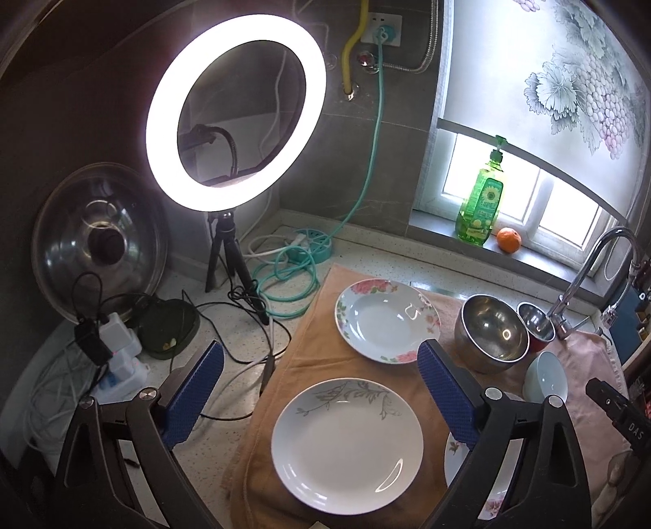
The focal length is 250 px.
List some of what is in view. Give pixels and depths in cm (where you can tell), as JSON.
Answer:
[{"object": "plates", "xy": [348, 444], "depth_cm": 25.6}, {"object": "lit ring light", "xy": [236, 122]}, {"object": "round teal power strip", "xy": [313, 244], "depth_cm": 59.3}, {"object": "black tripod", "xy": [228, 248], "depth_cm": 37.9}, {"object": "coiled teal cable", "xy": [285, 281]}, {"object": "worktop", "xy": [212, 411], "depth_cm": 29.9}]

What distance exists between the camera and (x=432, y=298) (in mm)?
468

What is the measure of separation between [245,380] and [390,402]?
0.216 metres

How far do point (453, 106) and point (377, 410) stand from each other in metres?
0.634

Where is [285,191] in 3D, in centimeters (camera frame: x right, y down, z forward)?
(-9.6, -21.8, 66.1)

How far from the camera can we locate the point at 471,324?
0.361 metres

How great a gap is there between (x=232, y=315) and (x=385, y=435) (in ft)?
1.093

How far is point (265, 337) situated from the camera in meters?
0.415

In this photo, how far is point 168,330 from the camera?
0.381 meters

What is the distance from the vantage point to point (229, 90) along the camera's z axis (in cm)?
33.8

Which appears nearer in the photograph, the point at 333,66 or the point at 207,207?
the point at 207,207

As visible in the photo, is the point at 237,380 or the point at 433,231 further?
the point at 433,231

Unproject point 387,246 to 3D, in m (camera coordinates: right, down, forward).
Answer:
(0.175, -0.063, 0.637)

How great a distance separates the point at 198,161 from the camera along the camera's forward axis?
346 millimetres

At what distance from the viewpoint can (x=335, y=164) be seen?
0.569 m

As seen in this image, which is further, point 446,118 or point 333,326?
point 446,118

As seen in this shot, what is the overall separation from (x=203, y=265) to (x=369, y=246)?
41.5 cm

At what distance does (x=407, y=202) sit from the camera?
0.564 metres
